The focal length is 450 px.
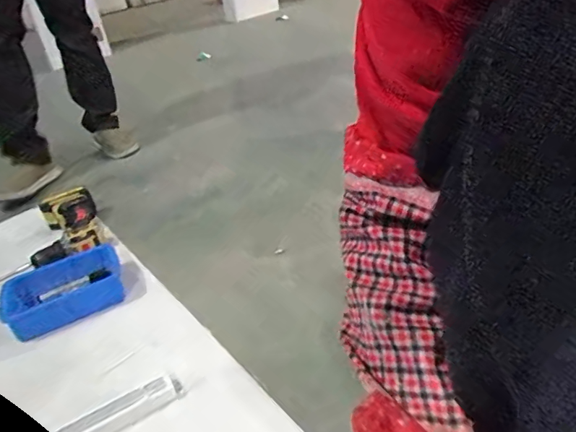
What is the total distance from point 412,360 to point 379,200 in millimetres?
104

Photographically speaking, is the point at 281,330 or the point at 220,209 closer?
the point at 281,330

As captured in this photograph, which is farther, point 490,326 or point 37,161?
point 37,161

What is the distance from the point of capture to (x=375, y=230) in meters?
0.31

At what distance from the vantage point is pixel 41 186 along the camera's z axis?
43.18 inches

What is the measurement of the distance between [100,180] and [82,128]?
206 millimetres

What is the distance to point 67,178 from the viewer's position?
1.16m

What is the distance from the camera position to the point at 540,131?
0.24 m

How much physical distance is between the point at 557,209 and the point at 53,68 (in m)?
2.73

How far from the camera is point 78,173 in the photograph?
1.17m

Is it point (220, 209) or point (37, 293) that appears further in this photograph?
point (220, 209)

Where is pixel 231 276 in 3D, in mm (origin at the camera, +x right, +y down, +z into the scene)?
(-100, 107, 793)

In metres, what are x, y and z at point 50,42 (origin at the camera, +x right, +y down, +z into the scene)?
(-1.290, -0.946, 2.376)

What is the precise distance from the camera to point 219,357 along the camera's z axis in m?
0.63

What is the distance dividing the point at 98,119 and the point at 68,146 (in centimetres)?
13.7

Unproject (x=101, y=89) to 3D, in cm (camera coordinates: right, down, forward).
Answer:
(-52.9, -36.0, 124.8)

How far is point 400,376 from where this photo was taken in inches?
11.14

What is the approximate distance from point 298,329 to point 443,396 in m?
0.42

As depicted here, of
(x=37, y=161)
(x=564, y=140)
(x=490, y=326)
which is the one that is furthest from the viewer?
(x=37, y=161)

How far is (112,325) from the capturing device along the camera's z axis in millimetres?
723

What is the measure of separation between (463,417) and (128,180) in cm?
107.7

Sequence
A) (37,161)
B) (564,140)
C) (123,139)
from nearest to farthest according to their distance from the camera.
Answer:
(564,140) → (37,161) → (123,139)

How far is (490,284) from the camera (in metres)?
0.28
